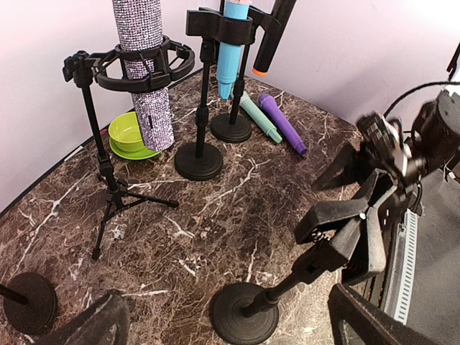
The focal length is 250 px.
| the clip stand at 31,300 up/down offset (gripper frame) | down 221 millimeters |
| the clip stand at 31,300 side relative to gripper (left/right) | left |
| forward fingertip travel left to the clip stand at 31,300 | 110 millimeters |
